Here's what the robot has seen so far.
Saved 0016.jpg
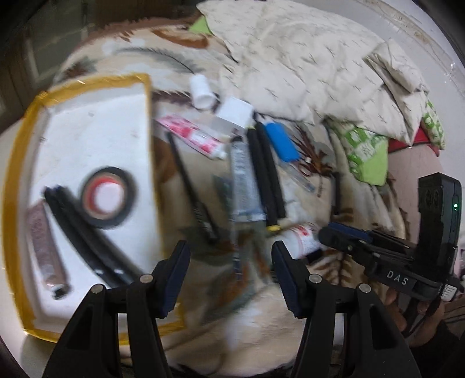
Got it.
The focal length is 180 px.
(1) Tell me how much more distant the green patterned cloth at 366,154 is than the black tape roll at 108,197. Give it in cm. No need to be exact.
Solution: roughly 12 cm
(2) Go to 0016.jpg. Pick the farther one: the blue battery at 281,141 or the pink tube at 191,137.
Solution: the blue battery
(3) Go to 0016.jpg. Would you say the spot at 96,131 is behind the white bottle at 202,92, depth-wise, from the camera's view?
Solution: no
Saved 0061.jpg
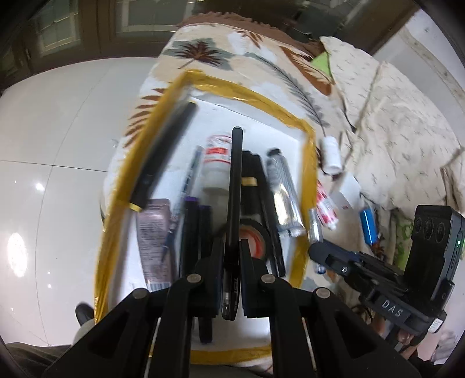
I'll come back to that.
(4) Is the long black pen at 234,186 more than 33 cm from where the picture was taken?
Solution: no
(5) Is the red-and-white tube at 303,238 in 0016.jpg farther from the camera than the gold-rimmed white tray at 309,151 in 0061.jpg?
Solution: no
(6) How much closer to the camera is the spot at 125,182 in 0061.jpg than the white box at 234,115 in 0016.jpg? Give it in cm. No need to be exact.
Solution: 9 cm
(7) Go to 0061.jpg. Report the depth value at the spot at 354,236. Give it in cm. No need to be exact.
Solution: roughly 25 cm
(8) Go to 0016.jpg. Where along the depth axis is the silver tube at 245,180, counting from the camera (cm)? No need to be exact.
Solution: roughly 20 cm
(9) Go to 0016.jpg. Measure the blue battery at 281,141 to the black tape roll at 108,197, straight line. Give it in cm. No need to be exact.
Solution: roughly 23 cm
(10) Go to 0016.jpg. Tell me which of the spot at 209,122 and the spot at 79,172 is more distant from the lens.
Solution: the spot at 209,122
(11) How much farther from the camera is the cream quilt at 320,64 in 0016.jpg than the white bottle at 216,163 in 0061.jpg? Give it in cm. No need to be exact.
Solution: 8 cm
